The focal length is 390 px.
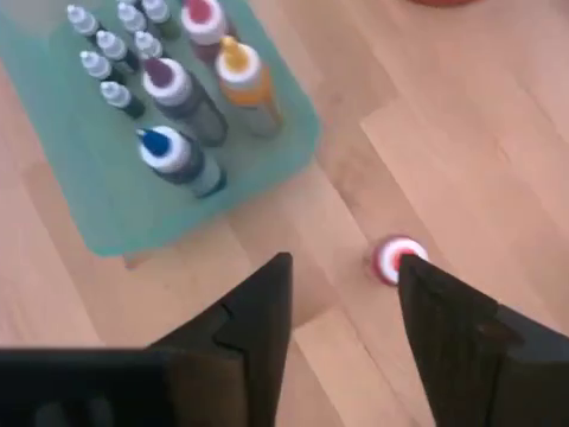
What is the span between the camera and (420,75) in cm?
33.1

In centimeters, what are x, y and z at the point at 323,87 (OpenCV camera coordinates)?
(3.5, -11.2, 34.0)

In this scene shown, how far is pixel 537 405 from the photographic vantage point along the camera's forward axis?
51mm

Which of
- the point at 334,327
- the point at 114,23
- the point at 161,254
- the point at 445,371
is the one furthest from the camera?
the point at 114,23

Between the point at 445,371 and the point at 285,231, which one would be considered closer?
the point at 445,371

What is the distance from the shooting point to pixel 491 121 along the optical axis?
12.51 inches

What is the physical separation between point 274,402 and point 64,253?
1.073ft

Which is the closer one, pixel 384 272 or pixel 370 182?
pixel 384 272

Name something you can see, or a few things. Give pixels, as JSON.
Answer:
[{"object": "white cap", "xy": [397, 260]}]

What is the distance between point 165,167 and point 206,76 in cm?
14.6

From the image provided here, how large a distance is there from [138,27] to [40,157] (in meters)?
0.146

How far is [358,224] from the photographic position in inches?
12.63

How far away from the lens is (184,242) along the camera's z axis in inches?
13.27

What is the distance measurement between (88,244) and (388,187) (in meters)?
0.263

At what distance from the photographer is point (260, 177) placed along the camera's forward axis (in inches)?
13.22

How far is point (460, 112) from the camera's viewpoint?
0.322 metres

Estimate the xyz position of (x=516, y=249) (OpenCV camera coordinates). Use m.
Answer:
(0.191, 0.030, 0.302)

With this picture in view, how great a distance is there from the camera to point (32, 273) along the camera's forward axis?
35.0 centimetres
